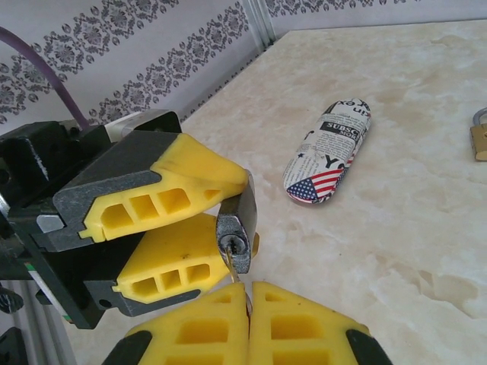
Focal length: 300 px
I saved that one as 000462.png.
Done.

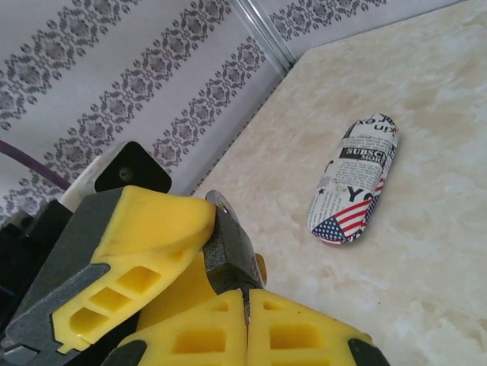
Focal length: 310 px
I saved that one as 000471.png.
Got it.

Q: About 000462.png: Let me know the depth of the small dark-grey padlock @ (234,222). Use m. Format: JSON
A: {"value_m": 0.114}
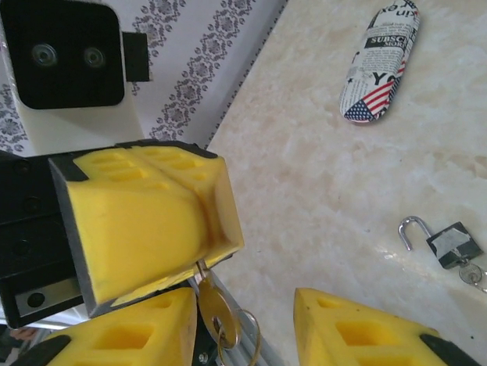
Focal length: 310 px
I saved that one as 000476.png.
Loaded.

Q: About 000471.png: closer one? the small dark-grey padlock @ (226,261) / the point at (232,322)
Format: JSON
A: {"value": "point at (232,322)"}
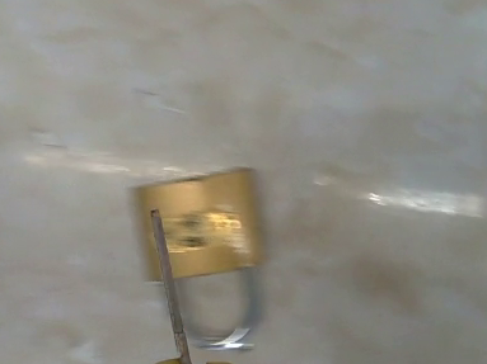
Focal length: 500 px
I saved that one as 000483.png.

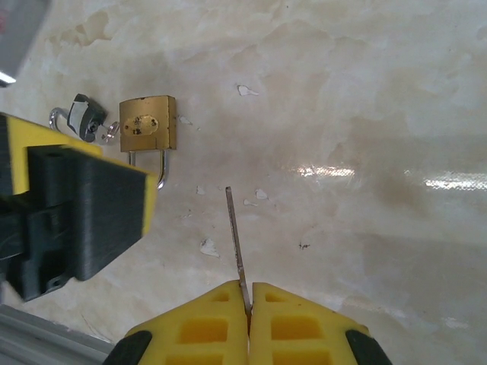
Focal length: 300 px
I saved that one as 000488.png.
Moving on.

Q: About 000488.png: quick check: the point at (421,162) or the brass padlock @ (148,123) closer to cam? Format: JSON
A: {"value": "point at (421,162)"}
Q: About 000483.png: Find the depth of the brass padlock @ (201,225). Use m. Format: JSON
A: {"value_m": 0.196}
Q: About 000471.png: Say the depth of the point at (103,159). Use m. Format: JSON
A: {"value_m": 0.183}
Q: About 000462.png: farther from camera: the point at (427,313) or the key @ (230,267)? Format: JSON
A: {"value": "point at (427,313)"}
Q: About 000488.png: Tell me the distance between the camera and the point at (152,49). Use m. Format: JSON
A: {"value_m": 0.236}
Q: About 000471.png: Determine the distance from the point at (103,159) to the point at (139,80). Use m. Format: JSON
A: {"value_m": 0.488}
